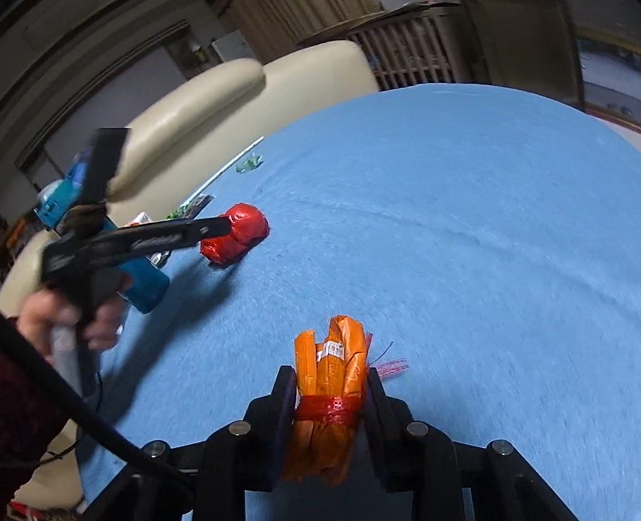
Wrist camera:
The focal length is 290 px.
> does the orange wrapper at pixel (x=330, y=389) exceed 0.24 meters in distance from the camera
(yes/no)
No
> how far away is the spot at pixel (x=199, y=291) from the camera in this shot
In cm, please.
Approx. 29.9 centimeters
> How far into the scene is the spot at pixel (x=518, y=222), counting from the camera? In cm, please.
Approx. 17.9 centimeters
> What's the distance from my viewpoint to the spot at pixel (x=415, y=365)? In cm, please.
Approx. 14.5 centimeters
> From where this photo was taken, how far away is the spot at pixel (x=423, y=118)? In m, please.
Approx. 0.377 meters
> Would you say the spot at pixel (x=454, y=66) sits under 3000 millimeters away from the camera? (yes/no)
Yes
